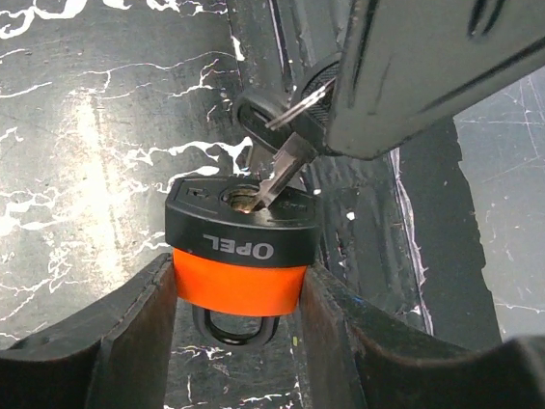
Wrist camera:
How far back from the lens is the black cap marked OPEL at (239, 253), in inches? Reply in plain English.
4.6 inches or so.
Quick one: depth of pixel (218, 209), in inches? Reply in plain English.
Its depth is about 4.6 inches.
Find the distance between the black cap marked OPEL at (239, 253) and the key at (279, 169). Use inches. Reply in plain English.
Somewhere around 1.0 inches.
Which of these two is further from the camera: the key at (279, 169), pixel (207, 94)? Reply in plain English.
Pixel (207, 94) is the more distant one.
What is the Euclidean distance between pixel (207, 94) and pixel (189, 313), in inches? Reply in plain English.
Estimated: 6.0 inches.
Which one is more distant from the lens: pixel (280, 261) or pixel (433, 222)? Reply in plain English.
Probably pixel (433, 222).
